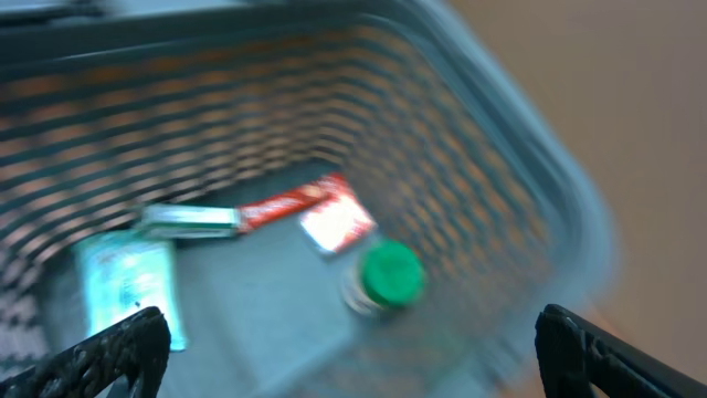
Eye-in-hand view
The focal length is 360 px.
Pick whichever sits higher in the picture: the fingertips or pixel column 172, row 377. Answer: The fingertips.
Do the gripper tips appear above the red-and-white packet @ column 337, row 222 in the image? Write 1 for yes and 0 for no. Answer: 0.
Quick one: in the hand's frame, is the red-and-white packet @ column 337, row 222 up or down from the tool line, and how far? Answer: 15.8cm down.
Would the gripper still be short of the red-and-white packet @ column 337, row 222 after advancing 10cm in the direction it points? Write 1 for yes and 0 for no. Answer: 1
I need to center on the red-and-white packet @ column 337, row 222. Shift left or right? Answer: Left.
